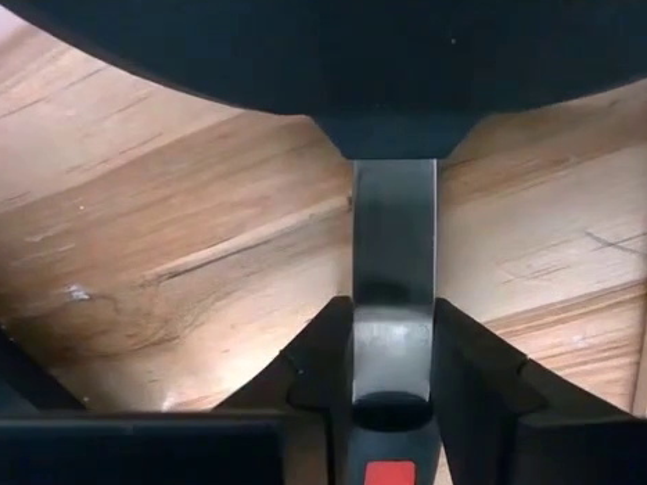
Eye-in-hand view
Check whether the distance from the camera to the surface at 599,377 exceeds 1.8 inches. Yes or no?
yes
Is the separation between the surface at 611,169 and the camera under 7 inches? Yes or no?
yes
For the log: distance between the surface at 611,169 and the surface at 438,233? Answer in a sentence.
It's about 1.3 inches.
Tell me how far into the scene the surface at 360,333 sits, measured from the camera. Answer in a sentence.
It's about 3.5 inches away.
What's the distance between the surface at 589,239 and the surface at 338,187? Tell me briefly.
Close to 2.0 inches.
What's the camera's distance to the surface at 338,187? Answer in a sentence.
Its depth is about 3.5 inches.
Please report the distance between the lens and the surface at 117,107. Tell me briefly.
About 3.3 inches from the camera.
